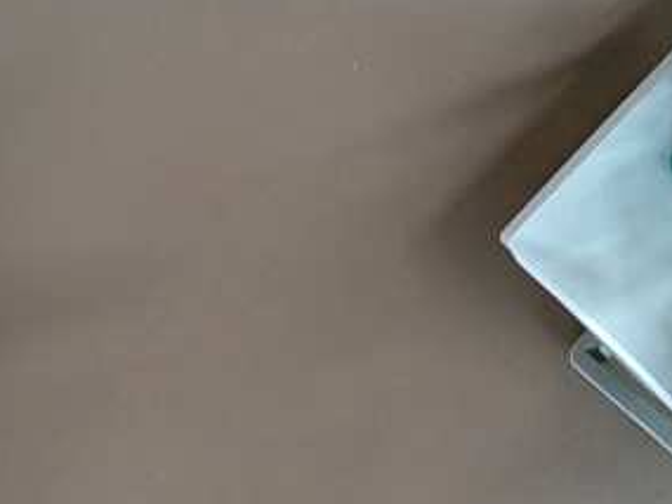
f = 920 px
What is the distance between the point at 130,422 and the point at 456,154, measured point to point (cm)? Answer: 26.1 centimeters
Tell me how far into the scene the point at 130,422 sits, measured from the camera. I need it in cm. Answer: 56.5 centimeters
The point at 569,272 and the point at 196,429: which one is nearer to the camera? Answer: the point at 569,272
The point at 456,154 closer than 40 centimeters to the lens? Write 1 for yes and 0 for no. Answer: 0
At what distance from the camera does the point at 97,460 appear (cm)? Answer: 56.9 centimeters
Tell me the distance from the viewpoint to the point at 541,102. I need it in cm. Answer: 56.4 centimeters
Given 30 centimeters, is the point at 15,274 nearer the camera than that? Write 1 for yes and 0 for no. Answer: 0
